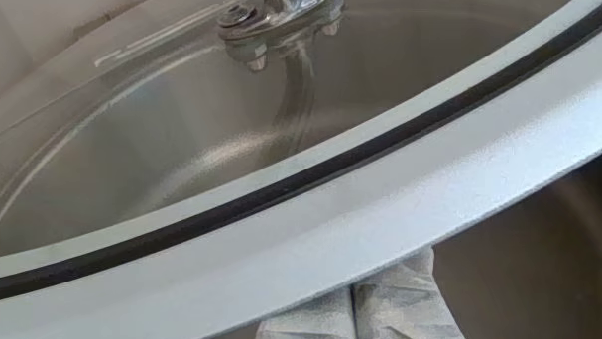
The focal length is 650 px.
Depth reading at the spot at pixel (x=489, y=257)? roughly 33.5 cm
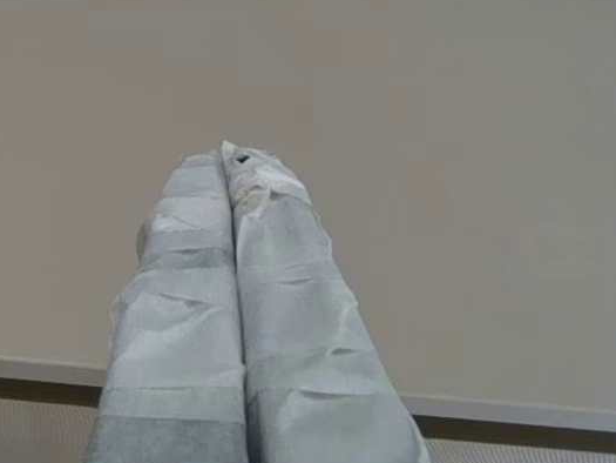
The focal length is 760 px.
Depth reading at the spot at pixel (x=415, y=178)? roughly 27.8 cm
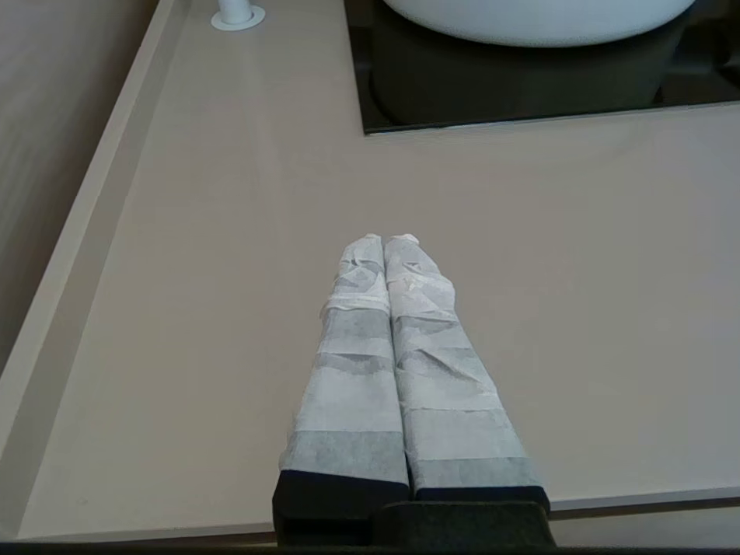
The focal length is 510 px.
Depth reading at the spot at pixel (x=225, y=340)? roughly 28.1 cm
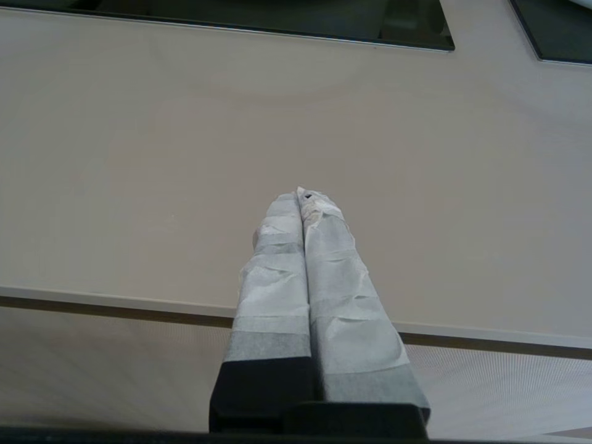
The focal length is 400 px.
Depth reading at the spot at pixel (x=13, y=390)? roughly 29.0 cm
